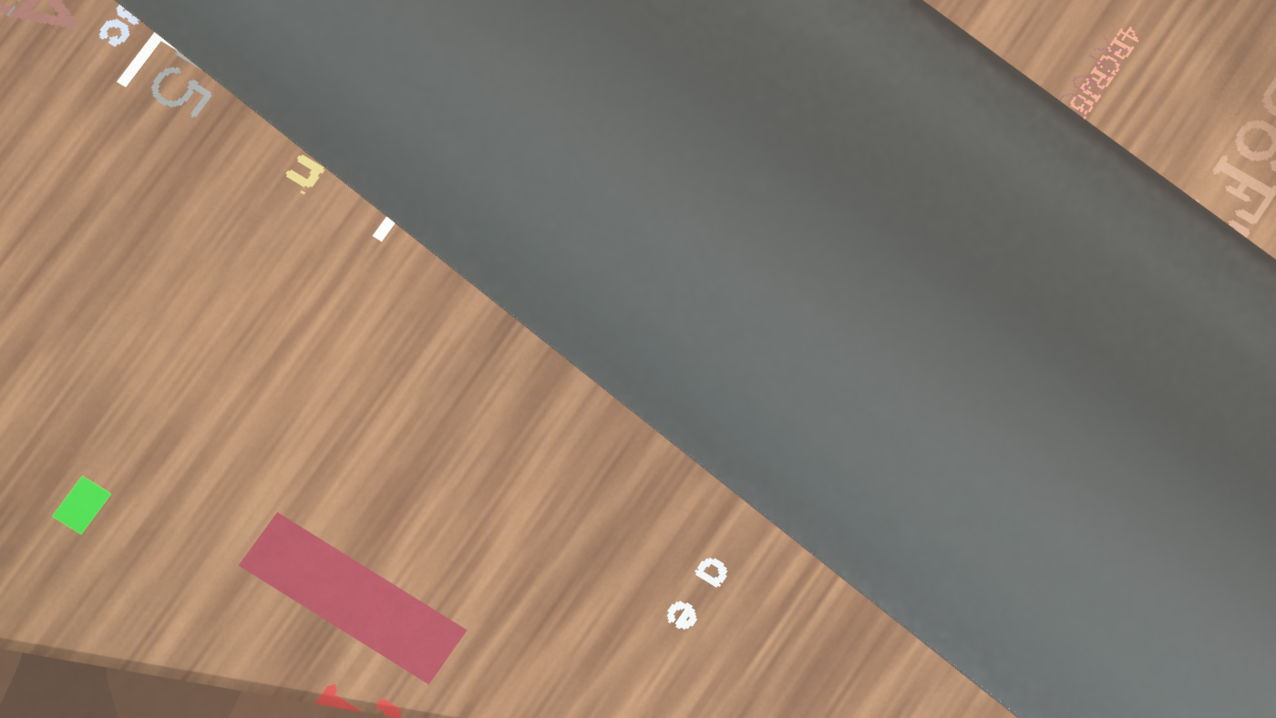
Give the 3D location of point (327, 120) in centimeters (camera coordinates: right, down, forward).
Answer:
(-4.5, -3.4, 71.3)

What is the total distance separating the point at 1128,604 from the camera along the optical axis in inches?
25.63

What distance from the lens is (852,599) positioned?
99.7 cm

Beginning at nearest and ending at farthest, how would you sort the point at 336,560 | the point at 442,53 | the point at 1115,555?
1. the point at 1115,555
2. the point at 442,53
3. the point at 336,560

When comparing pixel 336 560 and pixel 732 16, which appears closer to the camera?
pixel 732 16

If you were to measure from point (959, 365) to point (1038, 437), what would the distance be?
0.015m

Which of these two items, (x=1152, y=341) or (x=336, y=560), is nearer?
(x=1152, y=341)

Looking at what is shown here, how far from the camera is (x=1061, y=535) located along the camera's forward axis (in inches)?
25.79

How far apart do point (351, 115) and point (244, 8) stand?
23mm

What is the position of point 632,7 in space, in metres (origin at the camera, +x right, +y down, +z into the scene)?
(-0.001, -0.049, 0.687)

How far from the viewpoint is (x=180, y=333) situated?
102.3cm

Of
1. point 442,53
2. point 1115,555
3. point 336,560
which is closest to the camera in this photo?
point 1115,555

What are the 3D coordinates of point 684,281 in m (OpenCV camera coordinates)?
(0.006, -0.011, 0.680)

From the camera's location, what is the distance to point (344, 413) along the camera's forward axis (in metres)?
1.015

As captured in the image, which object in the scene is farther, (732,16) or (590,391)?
(590,391)

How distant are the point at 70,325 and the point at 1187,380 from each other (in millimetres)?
415

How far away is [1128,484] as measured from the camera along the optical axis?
65.2cm

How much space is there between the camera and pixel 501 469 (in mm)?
1010

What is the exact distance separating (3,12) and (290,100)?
347mm

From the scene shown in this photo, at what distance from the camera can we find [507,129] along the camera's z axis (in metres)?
0.690

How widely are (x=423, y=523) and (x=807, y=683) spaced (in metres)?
0.085

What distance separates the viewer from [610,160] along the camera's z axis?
0.684 m
